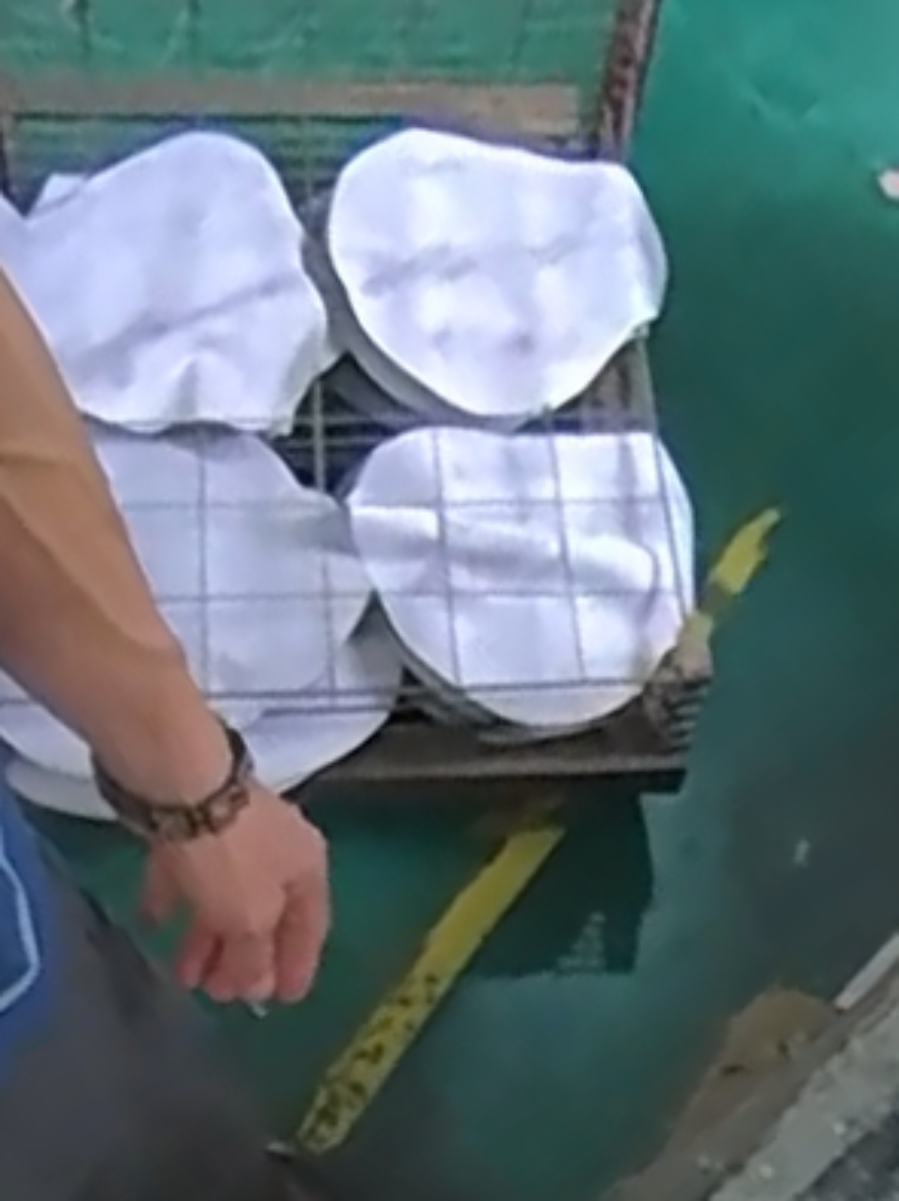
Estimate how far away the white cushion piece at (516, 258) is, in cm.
171.4
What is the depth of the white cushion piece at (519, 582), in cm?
154.2
